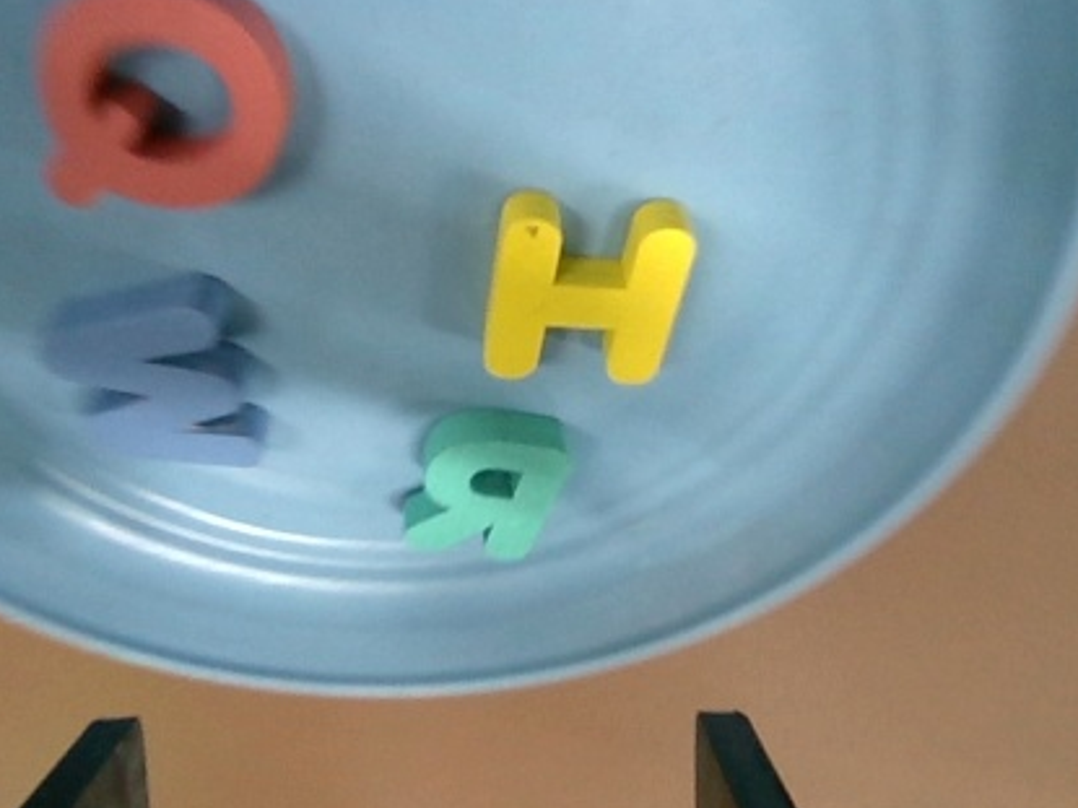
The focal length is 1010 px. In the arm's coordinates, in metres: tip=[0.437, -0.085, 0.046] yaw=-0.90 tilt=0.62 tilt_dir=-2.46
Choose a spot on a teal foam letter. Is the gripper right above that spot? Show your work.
Teal foam letter: at (497, 466)
Spot straight below the gripper: (428, 552)
Offset right in the picture ≈ 0.013 m
Offset up in the picture ≈ 0.021 m
Picture right, in the arm's axes = (cos(yaw), sin(yaw)) = (cos(-0.90), sin(-0.90)) = (0.622, -0.783)
Picture up, in the arm's axes = (-sin(yaw), cos(yaw)) = (0.783, 0.622)
Move = offset right × picture right + offset up × picture up = 0.013 × (0.622, -0.783) + 0.021 × (0.783, 0.622) = (0.025, 0.003) m
Target = tip + move = (0.437, -0.085) + (0.025, 0.003) = (0.462, -0.082) m
Distance to move = √(0.025² + 0.003²) = 0.025 m
Lined up (within 0.02 m)? 0.025 ≥ 0.02, so no
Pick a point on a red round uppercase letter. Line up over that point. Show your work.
Red round uppercase letter: at (115, 149)
Spot straight below the gripper: (428, 552)
Offset right in the picture ≈ -0.038 m
Offset up in the picture ≈ 0.086 m
Picture right, in the arm's axes = (cos(yaw), sin(yaw)) = (cos(-0.90), sin(-0.90)) = (0.622, -0.783)
Picture up, in the arm's axes = (-sin(yaw), cos(yaw)) = (0.783, 0.622)
Move = offset right × picture right + offset up × picture up = -0.038 × (0.622, -0.783) + 0.086 × (0.783, 0.622) = (0.044, 0.083) m
Target = tip + move = (0.437, -0.085) + (0.044, 0.083) = (0.481, -0.002) m
Distance to move = √(0.044² + 0.083²) = 0.094 m
Lined up before the move (within 0.02 m)? 0.094 ≥ 0.02, so no
